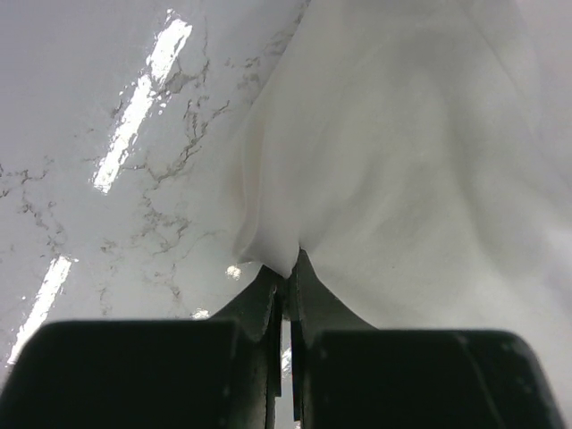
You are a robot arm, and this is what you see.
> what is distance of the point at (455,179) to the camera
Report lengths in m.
0.142
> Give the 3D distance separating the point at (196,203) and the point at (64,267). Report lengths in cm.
6.1
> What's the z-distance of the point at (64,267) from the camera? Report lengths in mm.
140
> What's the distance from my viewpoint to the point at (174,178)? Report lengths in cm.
13.0
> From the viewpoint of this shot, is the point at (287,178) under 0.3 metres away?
yes
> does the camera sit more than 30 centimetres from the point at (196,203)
no
